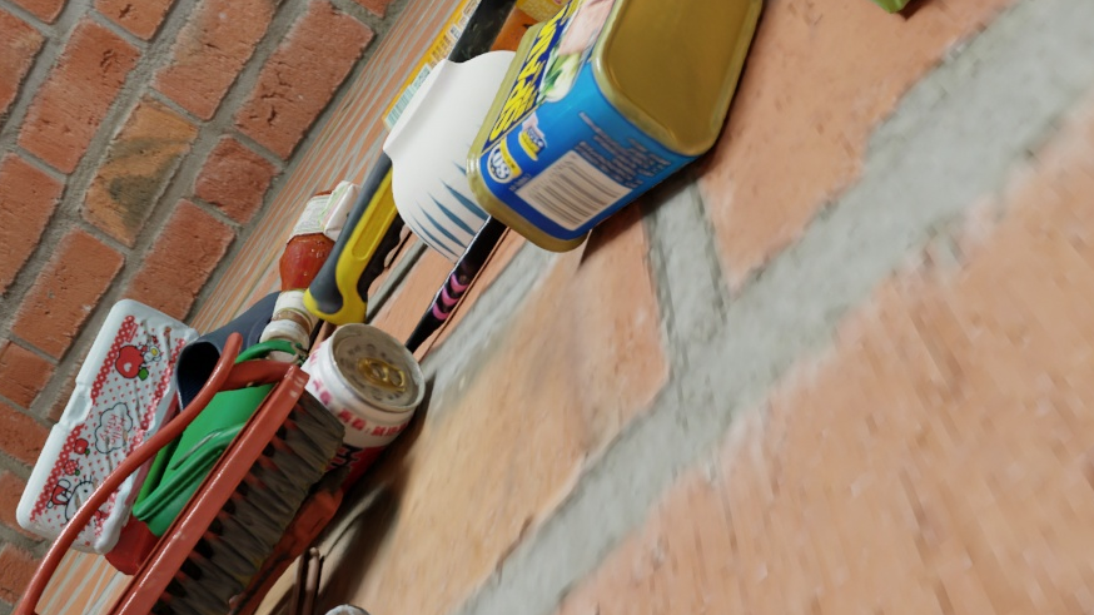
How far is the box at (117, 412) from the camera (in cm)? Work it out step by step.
Edge pixels: (153, 308), (54, 539)
Actual size ≈ 20.7 cm
Size in pixels = √((153 − 54)² + (539 − 308)²) = 251 px
Focal length ≈ 1150 px
Distance from the camera = focal length × actual size / size in pixels = 1150 × 20.7 / 251 = 94.8 cm
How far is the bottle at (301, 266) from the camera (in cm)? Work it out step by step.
Edge pixels: (317, 194), (283, 359)
Actual size ≈ 13.3 cm
Size in pixels = √((317 − 283)² + (359 − 194)²) = 168 px
Distance from the camera = focal length × actual size / size in pixels = 1150 × 13.3 / 168 = 91.0 cm
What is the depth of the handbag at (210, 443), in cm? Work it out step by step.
Edge pixels: (283, 339), (140, 520)
Actual size ≈ 14.5 cm
Size in pixels = √((283 − 140)² + (520 − 339)²) = 231 px
Distance from the camera = focal length × actual size / size in pixels = 1150 × 14.5 / 231 = 72.2 cm
